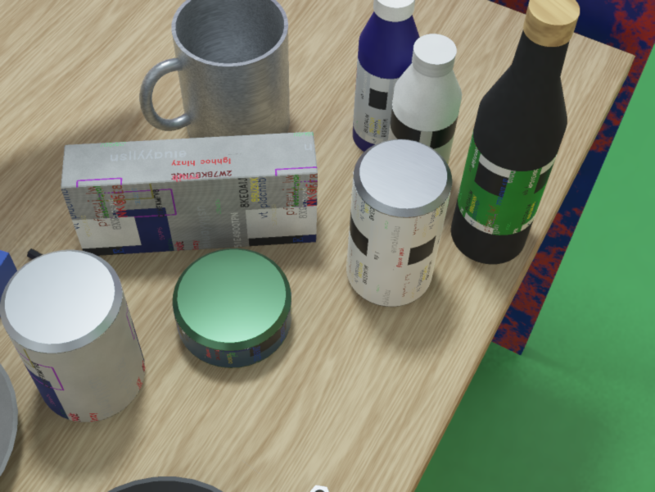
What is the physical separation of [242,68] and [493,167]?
0.200 m

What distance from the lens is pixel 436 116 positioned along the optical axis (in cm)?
66.5

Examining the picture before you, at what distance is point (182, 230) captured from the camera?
0.692 metres

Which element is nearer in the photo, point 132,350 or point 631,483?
point 132,350

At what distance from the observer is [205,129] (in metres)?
0.743

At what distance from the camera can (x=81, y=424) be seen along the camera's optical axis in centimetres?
63.2

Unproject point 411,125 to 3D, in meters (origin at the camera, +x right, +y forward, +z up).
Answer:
(0.062, 0.676, 0.089)

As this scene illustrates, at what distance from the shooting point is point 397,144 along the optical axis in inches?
24.45

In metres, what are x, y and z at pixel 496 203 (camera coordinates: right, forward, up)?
(0.120, 0.652, 0.030)

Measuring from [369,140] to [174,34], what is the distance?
0.180 meters

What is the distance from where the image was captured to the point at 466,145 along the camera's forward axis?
0.782 m

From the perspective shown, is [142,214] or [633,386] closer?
[142,214]

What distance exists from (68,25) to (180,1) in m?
0.107

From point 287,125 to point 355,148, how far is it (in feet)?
0.201

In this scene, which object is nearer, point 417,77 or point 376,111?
point 417,77

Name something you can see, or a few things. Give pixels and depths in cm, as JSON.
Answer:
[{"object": "bottle", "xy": [428, 97], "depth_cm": 65.6}, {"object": "mug", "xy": [228, 86], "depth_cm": 69.4}]

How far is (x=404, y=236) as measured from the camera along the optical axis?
2.002ft

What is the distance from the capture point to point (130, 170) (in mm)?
647
